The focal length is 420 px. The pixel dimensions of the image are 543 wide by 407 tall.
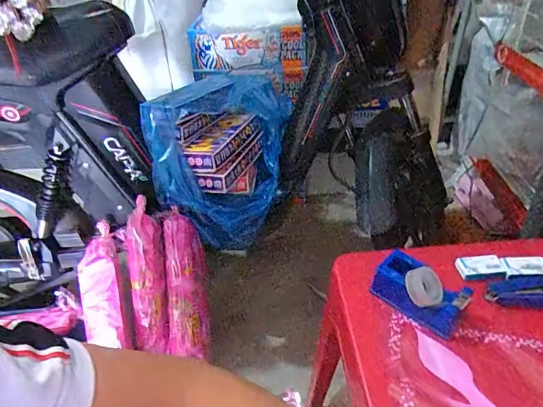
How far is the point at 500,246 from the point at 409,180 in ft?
1.49

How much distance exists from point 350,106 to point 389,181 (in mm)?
209

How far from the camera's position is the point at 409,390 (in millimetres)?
401

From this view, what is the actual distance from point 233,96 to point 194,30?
0.47 meters

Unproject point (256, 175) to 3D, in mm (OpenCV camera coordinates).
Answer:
(-38, -66, 1005)

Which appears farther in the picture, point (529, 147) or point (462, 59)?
point (462, 59)

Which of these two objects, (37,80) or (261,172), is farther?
(261,172)

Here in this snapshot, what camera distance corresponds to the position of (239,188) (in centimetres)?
91.1

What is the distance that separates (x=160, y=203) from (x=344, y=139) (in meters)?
0.46

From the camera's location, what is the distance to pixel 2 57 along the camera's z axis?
2.351 feet

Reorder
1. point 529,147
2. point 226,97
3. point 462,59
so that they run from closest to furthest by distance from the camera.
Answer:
point 226,97 < point 529,147 < point 462,59

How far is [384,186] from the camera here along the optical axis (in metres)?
1.06

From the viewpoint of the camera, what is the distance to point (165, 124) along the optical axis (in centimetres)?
85.5

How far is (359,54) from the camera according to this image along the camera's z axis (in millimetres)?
932

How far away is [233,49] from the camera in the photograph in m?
1.30

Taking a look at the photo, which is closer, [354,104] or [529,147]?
[354,104]

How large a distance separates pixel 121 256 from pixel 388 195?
65.9 cm

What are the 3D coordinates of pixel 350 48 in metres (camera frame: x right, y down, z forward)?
(0.168, -0.330, 0.920)

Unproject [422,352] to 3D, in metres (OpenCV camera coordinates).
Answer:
(0.168, 0.167, 0.490)

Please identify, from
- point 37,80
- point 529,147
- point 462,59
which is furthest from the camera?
point 462,59

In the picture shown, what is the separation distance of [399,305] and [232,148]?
494 millimetres

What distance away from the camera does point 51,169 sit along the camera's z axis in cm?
87.5

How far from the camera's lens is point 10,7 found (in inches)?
25.17
